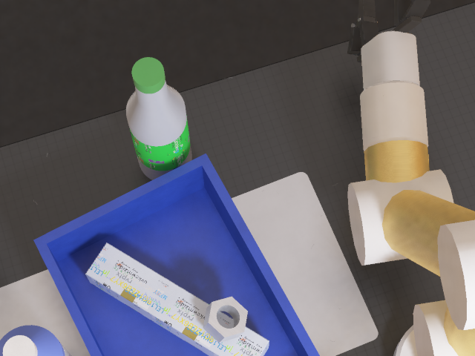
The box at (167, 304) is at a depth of 116.0 cm.
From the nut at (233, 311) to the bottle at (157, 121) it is 21.1 cm.
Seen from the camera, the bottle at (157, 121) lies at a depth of 109.9 cm.
